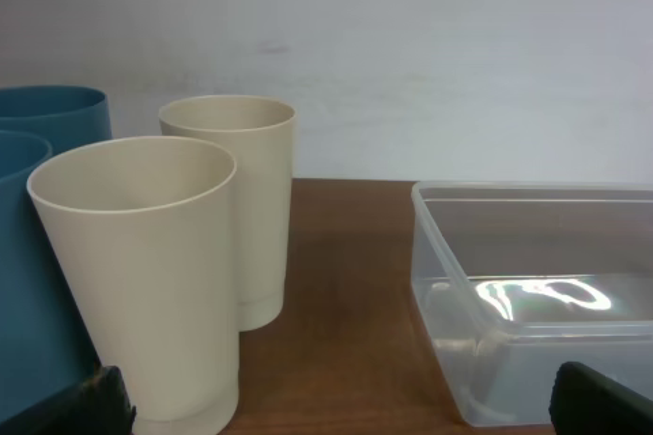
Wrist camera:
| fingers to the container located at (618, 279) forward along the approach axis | 0.310 m |
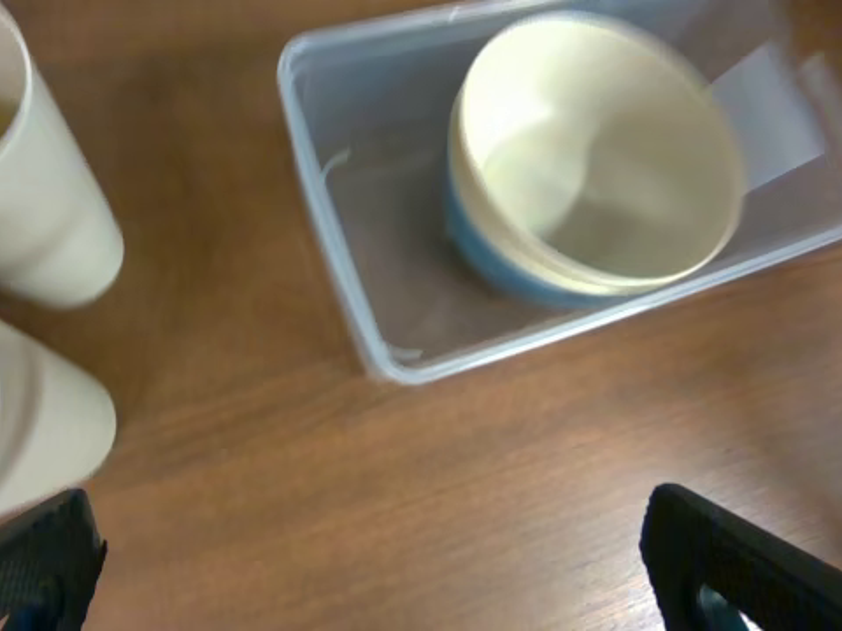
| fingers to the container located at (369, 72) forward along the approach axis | 0.284 m |
